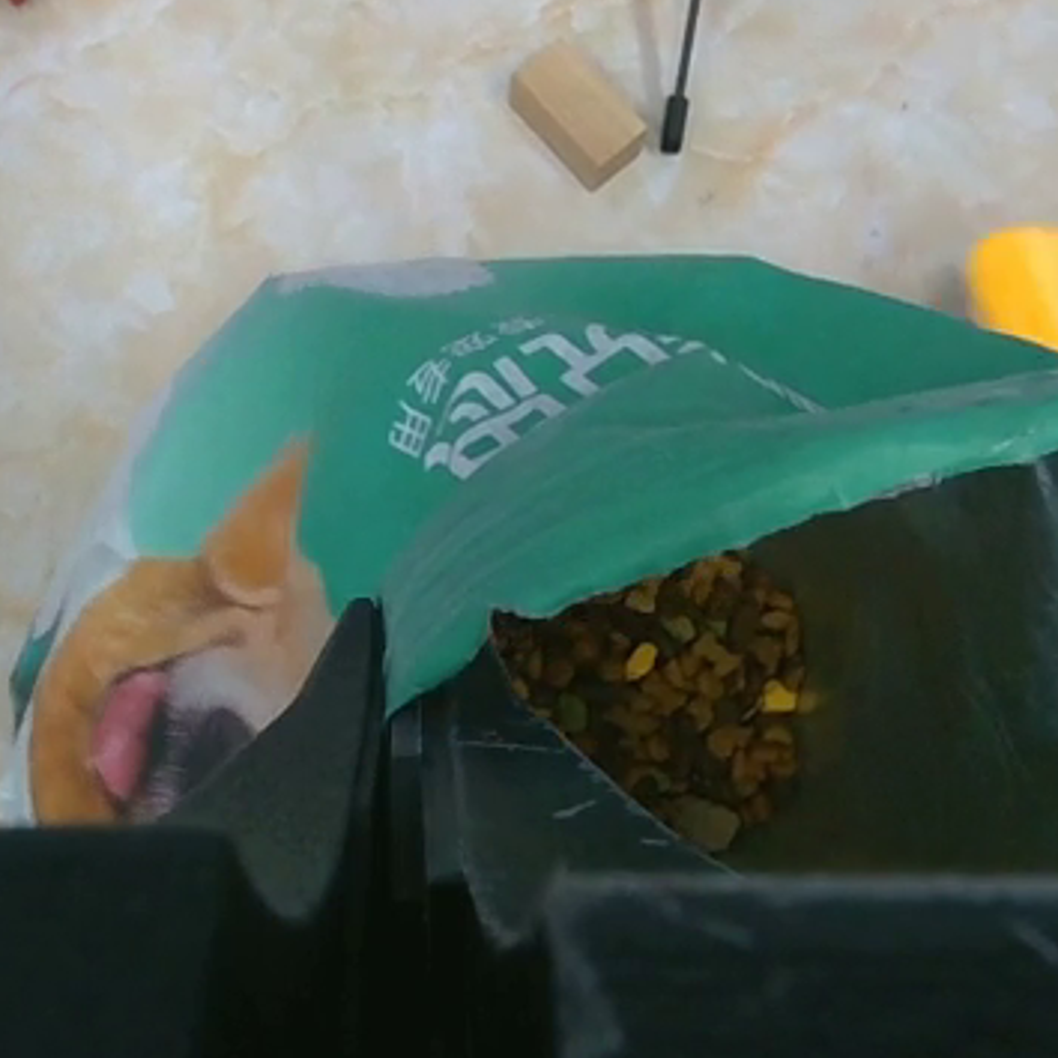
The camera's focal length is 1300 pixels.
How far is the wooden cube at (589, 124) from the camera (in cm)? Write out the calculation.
Physical span ≈ 5.5 cm
Edge pixels: (528, 60), (627, 164)
Apparent span = sqrt((627 - 528)^2 + (164 - 60)^2) = 144 px
Depth = focal length * physical span / apparent span = 1300 * 5.5 / 144 = 49.7 cm
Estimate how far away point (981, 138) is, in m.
0.501
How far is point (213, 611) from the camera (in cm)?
16.7
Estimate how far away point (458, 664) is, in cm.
11.6
